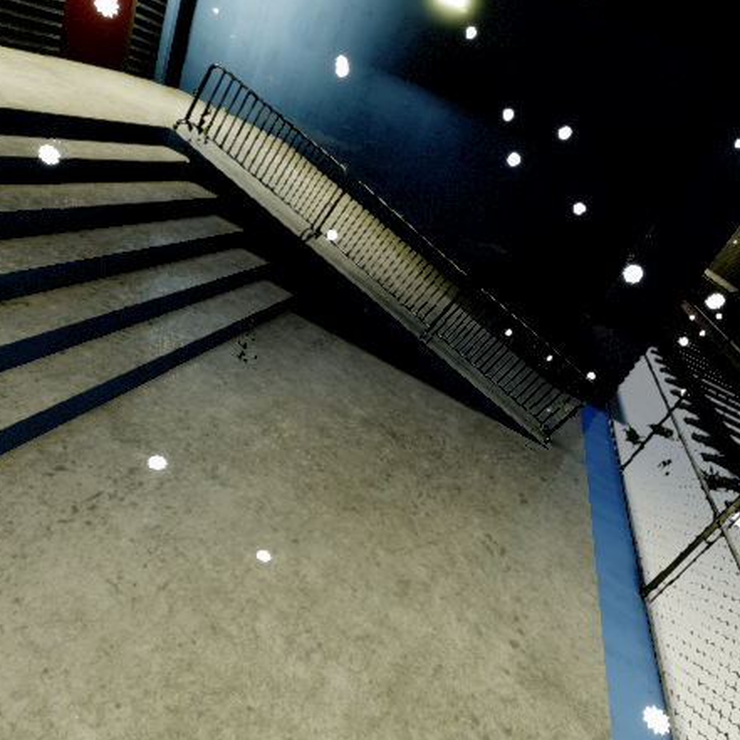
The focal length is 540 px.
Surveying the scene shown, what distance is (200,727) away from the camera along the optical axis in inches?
102

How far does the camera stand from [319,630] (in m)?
3.37

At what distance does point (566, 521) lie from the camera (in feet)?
19.0

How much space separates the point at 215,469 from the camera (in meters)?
4.24

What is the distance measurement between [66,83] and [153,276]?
3.58m

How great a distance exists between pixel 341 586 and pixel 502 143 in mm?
8108

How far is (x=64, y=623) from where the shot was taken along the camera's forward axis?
274cm

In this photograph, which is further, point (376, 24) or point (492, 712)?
point (376, 24)

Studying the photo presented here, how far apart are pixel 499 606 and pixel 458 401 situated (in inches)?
131

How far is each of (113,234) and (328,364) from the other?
2.77 meters

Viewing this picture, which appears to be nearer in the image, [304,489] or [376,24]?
[304,489]

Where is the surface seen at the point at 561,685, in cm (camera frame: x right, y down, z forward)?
(136, 227, 383)

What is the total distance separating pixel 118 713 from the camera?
2489 mm

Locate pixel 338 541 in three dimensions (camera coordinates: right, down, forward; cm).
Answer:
(-26, 135, 412)

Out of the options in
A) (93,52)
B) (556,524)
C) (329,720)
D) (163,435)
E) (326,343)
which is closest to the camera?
(329,720)

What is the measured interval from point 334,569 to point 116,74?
31.0ft

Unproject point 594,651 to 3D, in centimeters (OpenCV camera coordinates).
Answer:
(177, 225, 427)

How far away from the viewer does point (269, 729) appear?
273 centimetres

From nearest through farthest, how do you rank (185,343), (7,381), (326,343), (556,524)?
(7,381) → (185,343) → (556,524) → (326,343)

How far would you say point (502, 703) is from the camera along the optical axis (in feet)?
11.4

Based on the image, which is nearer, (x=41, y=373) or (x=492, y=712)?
(x=492, y=712)

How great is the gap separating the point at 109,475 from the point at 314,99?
8.56 m

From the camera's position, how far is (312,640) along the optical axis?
329 cm
